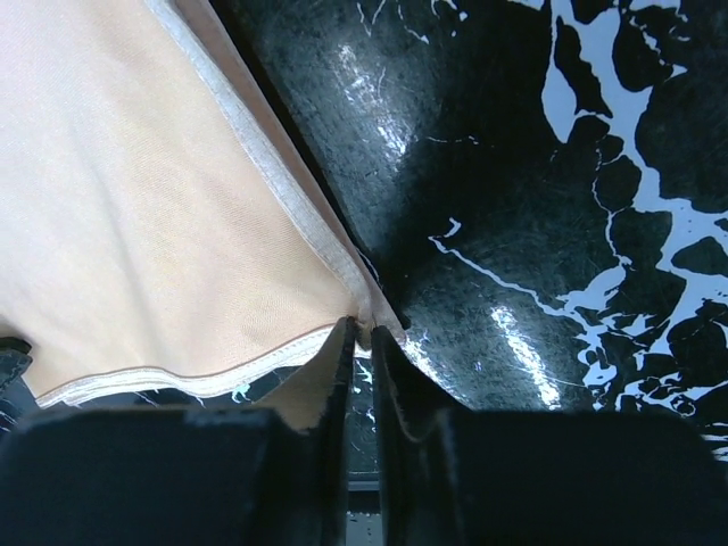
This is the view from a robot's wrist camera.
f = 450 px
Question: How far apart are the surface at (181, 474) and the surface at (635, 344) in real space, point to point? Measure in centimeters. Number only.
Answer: 13.3

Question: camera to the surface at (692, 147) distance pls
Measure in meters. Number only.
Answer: 0.092

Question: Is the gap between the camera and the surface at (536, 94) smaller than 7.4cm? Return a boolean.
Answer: false

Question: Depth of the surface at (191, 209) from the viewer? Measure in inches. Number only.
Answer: 5.6

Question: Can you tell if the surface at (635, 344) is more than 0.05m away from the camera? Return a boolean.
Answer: true

